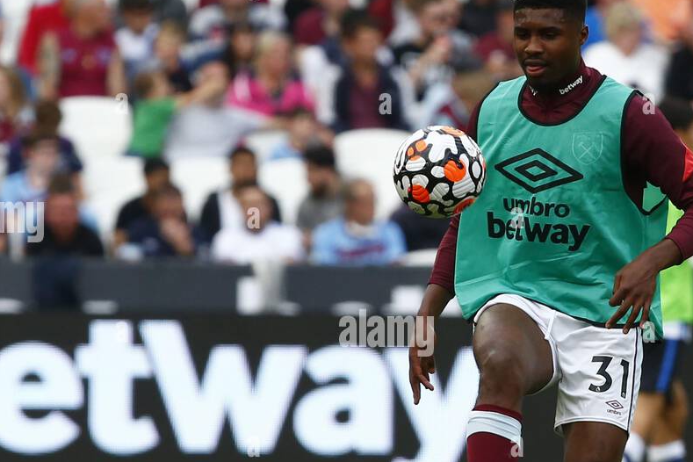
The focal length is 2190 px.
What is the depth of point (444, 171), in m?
7.008
